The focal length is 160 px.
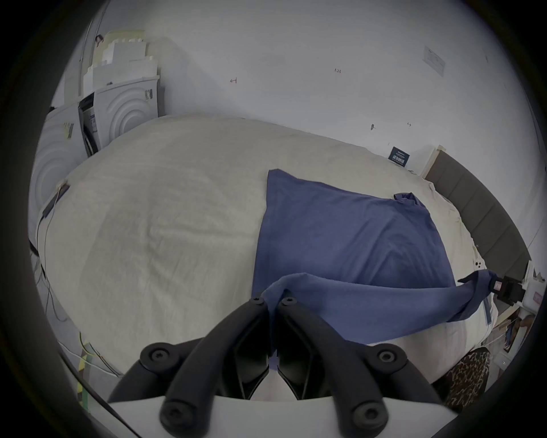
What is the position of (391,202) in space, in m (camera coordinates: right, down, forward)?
(0.375, -0.055, 0.425)

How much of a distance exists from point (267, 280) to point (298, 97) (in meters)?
1.065

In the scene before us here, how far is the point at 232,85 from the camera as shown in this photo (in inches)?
32.02

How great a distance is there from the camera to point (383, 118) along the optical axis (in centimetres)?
78.3

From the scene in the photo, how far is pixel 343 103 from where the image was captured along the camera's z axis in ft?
2.598

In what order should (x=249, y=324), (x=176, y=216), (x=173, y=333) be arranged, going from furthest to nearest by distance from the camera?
(x=176, y=216) → (x=173, y=333) → (x=249, y=324)

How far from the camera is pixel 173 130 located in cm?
57.7

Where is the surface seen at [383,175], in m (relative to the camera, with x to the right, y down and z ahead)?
(0.494, -0.198, 0.606)

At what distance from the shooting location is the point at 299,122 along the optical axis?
93.7 cm

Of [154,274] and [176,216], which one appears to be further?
[176,216]

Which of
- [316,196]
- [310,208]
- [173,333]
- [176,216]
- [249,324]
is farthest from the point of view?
[316,196]

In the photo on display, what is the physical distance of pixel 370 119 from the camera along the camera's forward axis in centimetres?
81.7

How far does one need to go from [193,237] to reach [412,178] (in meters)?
1.149

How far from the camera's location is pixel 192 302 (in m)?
0.174

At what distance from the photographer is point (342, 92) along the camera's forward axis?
0.744 metres

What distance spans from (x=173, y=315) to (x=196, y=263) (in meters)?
0.083

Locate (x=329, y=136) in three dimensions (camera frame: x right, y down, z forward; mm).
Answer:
(378, -563, 962)

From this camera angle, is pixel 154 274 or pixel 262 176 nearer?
pixel 154 274

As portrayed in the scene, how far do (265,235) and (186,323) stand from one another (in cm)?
18.0

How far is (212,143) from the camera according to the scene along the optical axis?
1.651ft

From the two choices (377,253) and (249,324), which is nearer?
(249,324)

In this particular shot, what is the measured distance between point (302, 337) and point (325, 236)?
24.6 cm

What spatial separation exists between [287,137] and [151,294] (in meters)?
0.743
